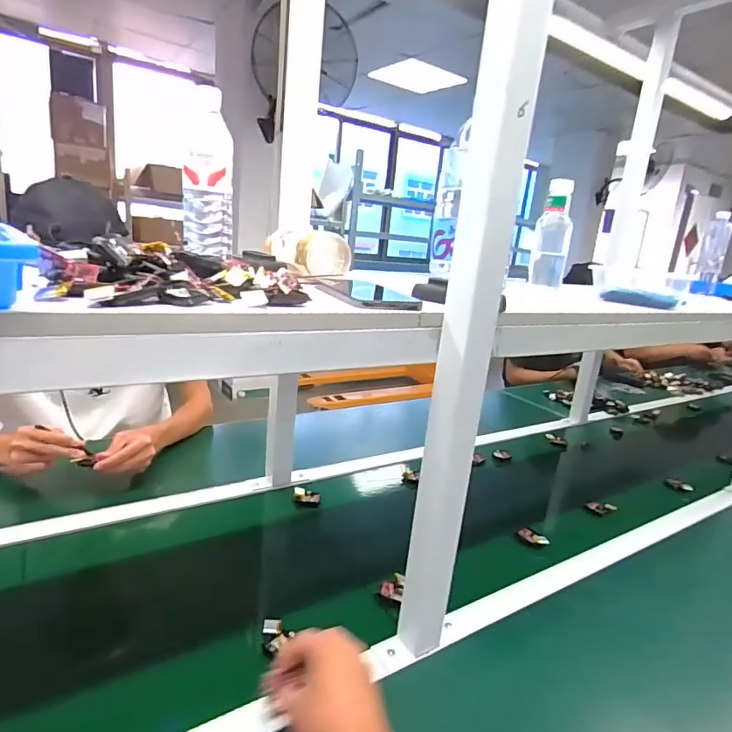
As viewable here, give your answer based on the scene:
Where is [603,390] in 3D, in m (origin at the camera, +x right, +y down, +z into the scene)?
(0.822, 0.086, 1.690)

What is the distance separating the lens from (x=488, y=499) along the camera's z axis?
3.741 ft

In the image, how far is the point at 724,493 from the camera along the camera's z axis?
41.37 inches

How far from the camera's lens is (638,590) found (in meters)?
0.787

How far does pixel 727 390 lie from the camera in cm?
175.9

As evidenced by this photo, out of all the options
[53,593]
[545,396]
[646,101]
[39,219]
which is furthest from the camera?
[545,396]

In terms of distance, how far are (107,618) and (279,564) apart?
1.555 ft

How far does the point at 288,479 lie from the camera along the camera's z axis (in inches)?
36.14

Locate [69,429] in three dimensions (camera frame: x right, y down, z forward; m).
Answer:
(-0.625, 0.134, 1.027)

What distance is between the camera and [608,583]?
797 millimetres

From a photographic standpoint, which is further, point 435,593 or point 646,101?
point 646,101

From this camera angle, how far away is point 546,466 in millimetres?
1406

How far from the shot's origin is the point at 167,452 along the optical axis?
1030mm

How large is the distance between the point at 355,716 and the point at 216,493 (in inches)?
23.07

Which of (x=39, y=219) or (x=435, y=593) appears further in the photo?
(x=39, y=219)

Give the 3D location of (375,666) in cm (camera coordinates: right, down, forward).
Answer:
(1.1, 34.7, 56.2)

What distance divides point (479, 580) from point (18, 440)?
0.780 meters

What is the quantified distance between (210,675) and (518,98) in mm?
662

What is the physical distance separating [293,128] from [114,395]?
0.680 metres

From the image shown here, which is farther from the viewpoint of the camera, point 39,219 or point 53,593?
point 53,593

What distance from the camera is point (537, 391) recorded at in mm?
1601

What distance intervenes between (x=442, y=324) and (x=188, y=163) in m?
0.381

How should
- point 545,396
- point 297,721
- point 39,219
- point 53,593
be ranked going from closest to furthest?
point 297,721 → point 39,219 → point 53,593 → point 545,396
